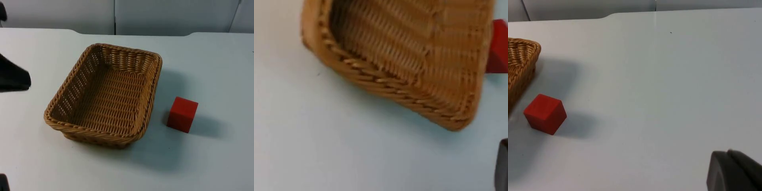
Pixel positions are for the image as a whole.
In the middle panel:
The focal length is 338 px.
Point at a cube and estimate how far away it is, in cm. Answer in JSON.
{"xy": [503, 47], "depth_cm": 41.6}
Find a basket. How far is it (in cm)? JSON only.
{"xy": [410, 19], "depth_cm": 36.4}
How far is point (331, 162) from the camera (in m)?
0.292
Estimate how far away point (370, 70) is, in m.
0.262
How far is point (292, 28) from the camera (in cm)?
27.7
